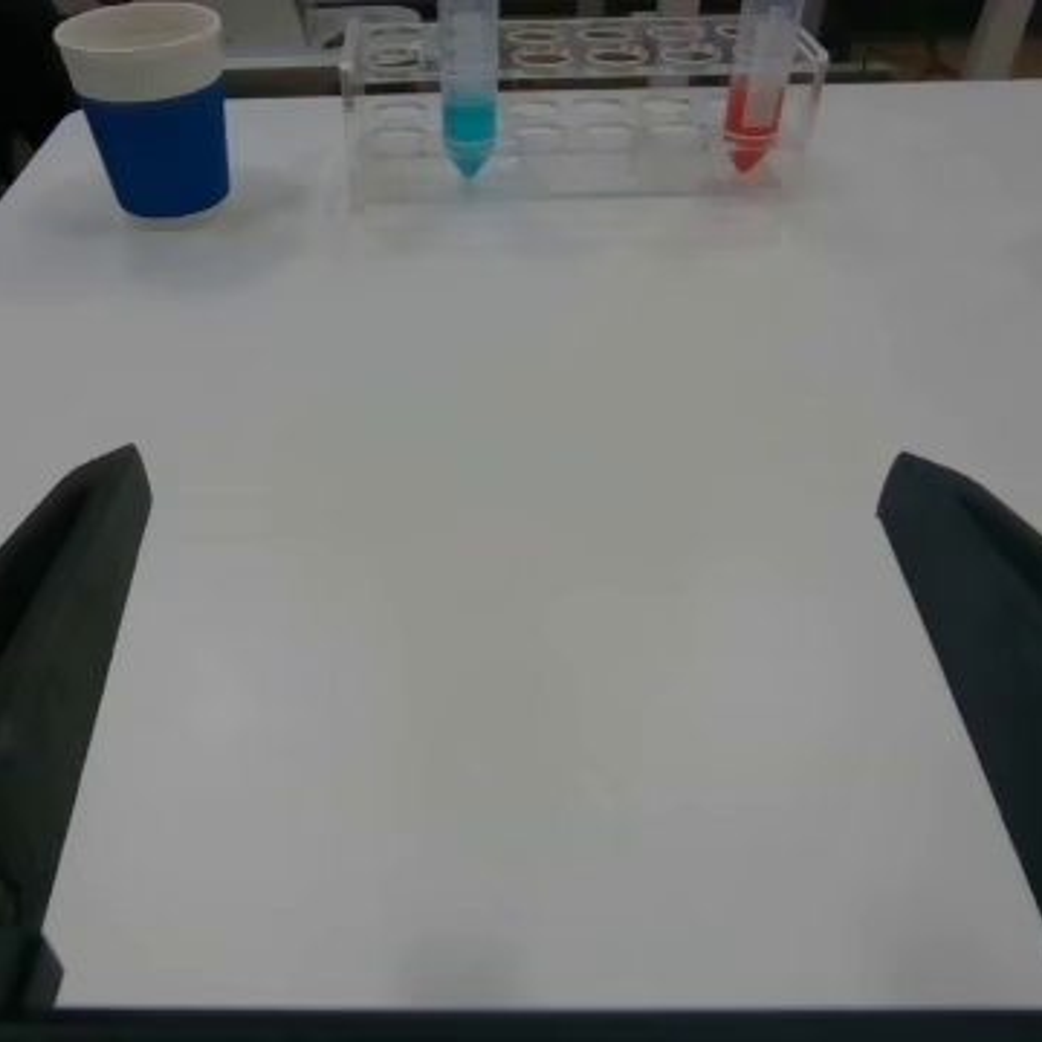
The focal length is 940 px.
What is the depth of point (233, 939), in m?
0.22
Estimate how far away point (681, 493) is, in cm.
33.0
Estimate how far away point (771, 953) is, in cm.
21.6
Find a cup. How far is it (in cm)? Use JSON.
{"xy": [151, 117], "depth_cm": 43.7}
